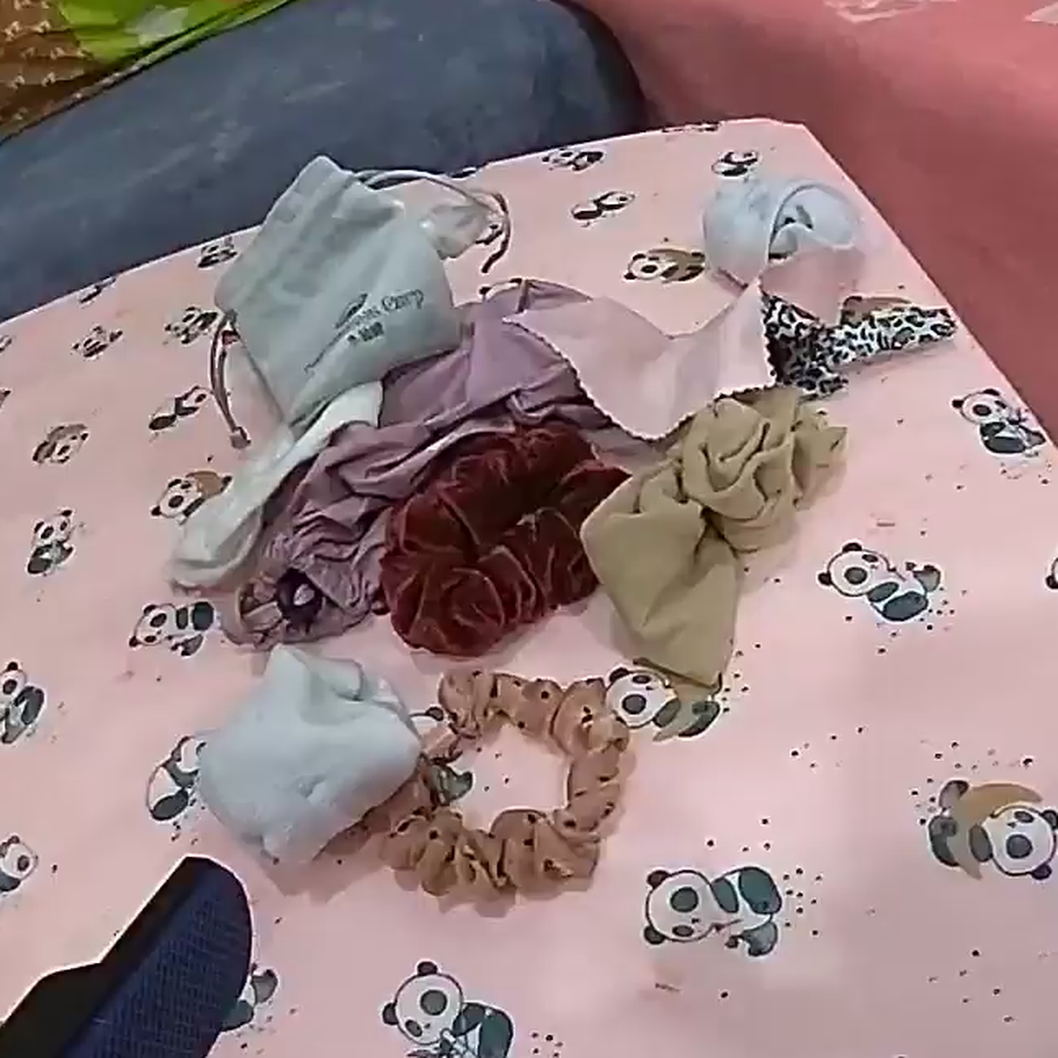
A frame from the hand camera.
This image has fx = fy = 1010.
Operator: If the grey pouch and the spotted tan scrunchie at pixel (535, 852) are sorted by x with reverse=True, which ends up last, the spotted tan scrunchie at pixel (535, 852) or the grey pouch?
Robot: the grey pouch
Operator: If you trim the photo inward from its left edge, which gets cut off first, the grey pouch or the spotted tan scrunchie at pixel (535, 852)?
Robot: the grey pouch
